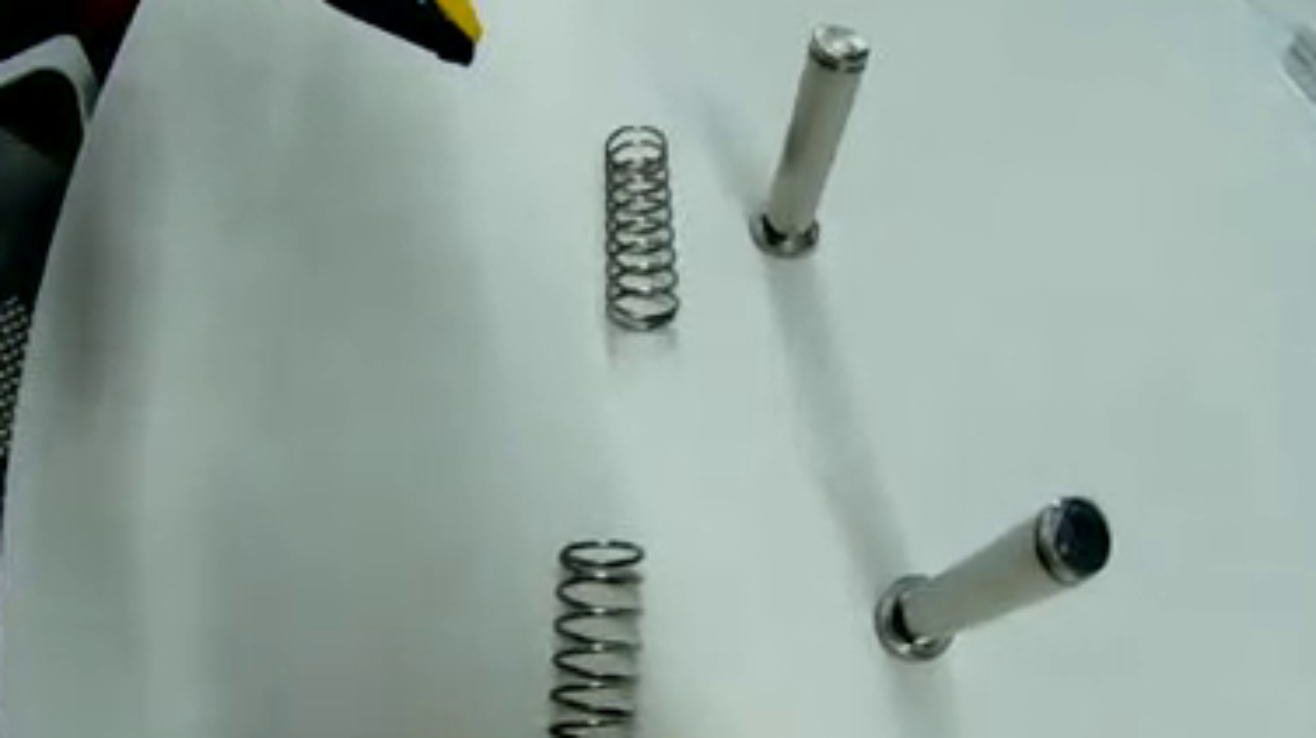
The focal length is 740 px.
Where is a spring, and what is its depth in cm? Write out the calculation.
Position in the image: (586, 687)
Edge pixels: (550, 687), (637, 690)
Size in pixels = sqrt((637 - 550)^2 + (690 - 687)^2) = 87 px
Actual size: about 1.6 cm
Depth = focal length * actual size / size in pixels = 740 * 1.6 / 87 = 13.6 cm
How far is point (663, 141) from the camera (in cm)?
16.8
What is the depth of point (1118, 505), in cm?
13.8
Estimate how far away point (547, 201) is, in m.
0.172
